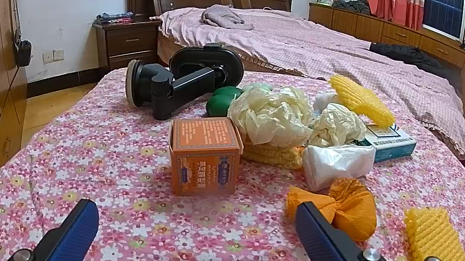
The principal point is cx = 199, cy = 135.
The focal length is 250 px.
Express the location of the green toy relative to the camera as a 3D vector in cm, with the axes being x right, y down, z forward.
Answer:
2.7, -3.4, 29.1
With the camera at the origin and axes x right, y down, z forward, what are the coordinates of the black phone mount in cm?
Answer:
-2.3, -6.1, 30.0
